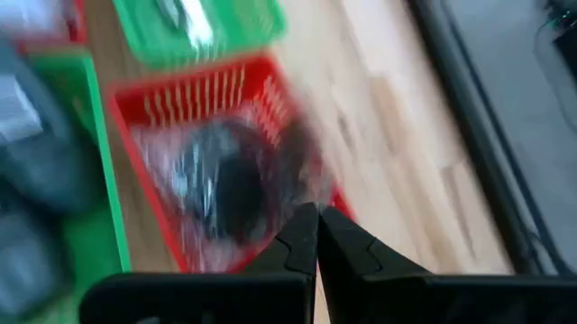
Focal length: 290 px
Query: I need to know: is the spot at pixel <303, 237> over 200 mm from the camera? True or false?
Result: False
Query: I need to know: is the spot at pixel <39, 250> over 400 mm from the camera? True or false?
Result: False
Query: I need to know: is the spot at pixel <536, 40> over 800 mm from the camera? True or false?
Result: True
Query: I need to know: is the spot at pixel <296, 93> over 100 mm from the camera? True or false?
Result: True
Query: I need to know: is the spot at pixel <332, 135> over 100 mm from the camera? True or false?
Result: True
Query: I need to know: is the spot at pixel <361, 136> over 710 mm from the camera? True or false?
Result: False
